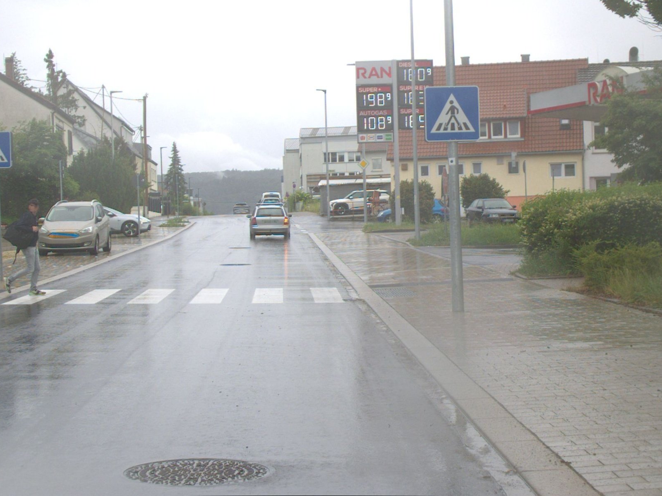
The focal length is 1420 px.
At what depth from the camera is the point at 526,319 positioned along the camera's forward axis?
1804 centimetres

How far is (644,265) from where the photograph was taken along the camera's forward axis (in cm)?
2139

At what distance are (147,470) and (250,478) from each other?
627 millimetres

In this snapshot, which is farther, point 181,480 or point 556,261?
point 556,261

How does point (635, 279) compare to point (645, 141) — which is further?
point (645, 141)

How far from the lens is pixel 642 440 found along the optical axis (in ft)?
29.3

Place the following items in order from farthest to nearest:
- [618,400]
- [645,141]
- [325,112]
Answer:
[645,141]
[325,112]
[618,400]

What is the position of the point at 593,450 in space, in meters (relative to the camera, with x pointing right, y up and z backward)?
(1.61, -1.23, -8.73)

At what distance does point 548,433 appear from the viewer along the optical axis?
928cm

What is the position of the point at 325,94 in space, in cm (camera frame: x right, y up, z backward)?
(-7, 211, -1953)

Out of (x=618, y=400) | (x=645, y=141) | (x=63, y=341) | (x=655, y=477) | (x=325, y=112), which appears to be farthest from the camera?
(x=645, y=141)

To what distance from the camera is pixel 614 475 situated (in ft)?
25.9

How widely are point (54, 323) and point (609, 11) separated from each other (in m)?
14.9

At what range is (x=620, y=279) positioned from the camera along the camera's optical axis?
21.4m

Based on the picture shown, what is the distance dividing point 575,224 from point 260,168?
9.32m

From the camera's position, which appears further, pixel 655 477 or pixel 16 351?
pixel 16 351

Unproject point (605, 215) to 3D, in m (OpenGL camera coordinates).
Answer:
(5.04, 0.59, -26.15)

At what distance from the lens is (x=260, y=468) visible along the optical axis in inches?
327

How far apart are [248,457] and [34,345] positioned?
21667mm

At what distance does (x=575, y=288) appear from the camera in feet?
74.4

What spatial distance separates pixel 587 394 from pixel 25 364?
2021 cm

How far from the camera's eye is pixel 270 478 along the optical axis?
26.6 ft

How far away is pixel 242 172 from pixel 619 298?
5578 millimetres
